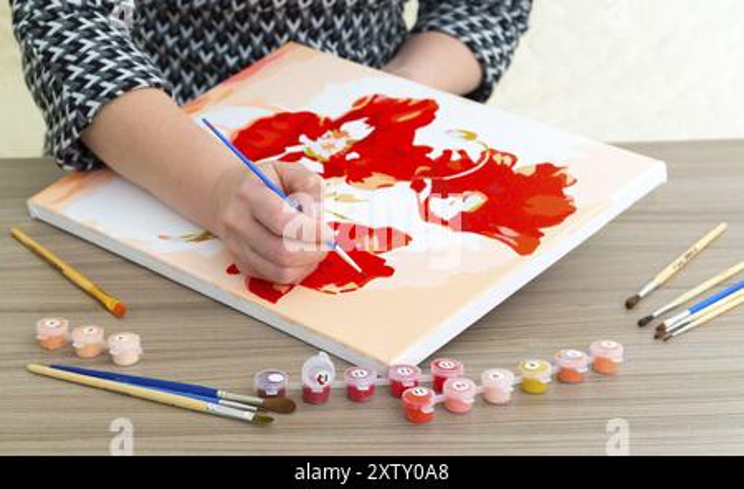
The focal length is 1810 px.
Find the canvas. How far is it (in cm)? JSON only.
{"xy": [382, 204], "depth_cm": 161.2}
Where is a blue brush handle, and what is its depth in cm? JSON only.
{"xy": [144, 382], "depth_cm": 142.9}
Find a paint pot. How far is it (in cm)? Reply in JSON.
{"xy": [318, 379], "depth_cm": 141.7}
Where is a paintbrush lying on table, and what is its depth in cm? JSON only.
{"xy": [187, 389], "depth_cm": 142.0}
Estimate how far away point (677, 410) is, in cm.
140.4
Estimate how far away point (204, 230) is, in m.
1.622
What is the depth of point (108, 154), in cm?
170.5
